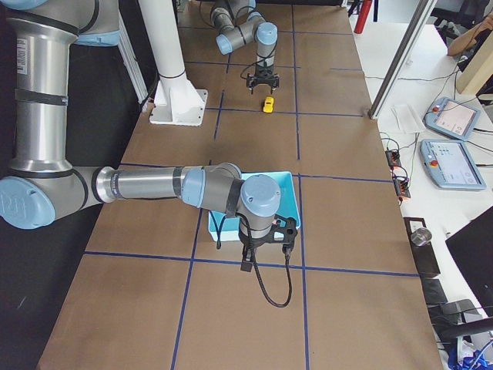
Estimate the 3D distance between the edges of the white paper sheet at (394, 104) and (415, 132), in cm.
22.3
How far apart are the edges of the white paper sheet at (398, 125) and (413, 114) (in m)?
0.114
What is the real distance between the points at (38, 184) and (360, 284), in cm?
97.1
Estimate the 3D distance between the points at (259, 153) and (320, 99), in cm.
50.7
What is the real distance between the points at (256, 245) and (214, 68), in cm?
131.9
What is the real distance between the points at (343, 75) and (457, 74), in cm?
77.0
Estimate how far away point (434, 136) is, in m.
1.510
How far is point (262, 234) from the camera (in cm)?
62.5
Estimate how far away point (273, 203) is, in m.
0.520
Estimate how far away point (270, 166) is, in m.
1.267
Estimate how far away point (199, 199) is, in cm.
55.4
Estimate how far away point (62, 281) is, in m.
1.081
